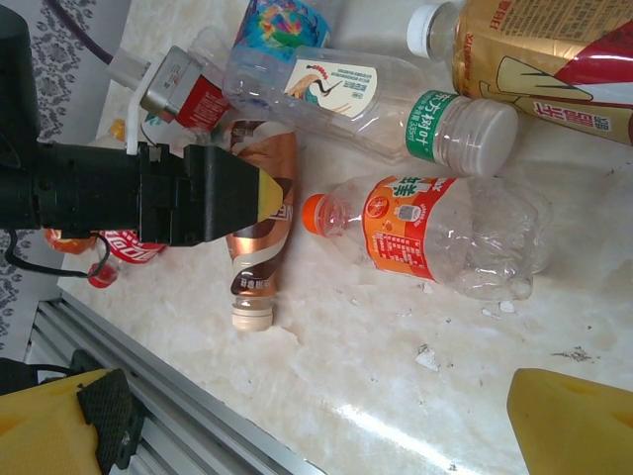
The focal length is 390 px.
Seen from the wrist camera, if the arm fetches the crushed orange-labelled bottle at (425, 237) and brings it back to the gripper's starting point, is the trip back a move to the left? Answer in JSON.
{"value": "yes"}
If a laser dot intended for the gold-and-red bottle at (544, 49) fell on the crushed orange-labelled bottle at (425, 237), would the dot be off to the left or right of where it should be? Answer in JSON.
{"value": "left"}
